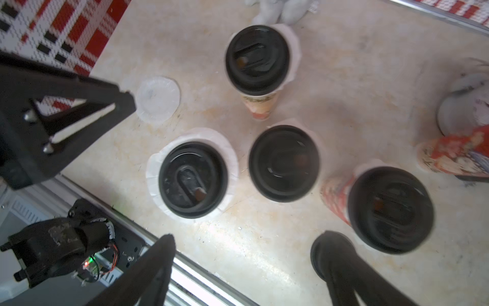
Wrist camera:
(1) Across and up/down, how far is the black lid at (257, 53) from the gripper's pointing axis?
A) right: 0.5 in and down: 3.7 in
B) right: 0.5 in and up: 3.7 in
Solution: B
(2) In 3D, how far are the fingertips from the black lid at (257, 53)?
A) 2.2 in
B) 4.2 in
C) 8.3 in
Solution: C
